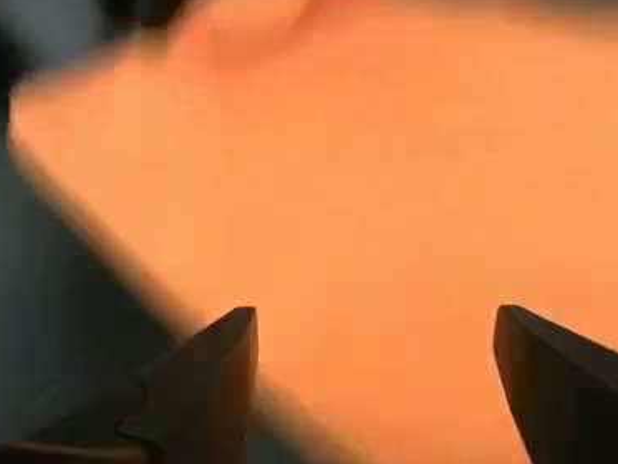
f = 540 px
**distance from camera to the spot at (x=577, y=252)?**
17.2 centimeters

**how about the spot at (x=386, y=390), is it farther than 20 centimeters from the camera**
No

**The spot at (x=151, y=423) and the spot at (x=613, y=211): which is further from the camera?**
The spot at (x=613, y=211)

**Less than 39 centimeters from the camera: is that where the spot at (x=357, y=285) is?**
Yes

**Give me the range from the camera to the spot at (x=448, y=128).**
22.8 centimeters

